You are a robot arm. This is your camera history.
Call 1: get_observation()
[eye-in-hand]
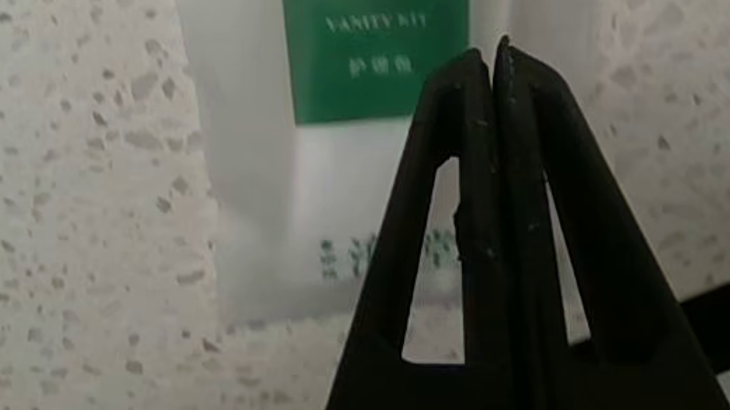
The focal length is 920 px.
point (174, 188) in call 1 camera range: 17 centimeters
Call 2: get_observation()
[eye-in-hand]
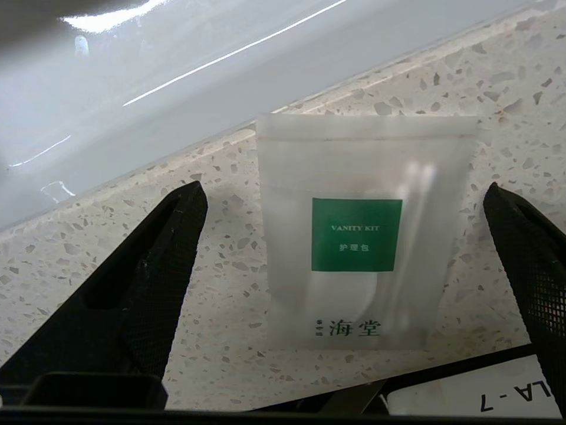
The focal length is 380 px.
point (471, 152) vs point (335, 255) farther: point (335, 255)
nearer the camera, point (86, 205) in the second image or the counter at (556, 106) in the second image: the counter at (556, 106) in the second image
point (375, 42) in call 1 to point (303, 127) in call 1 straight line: 2 centimeters
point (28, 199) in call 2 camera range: 27 centimeters
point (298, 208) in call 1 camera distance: 16 centimeters
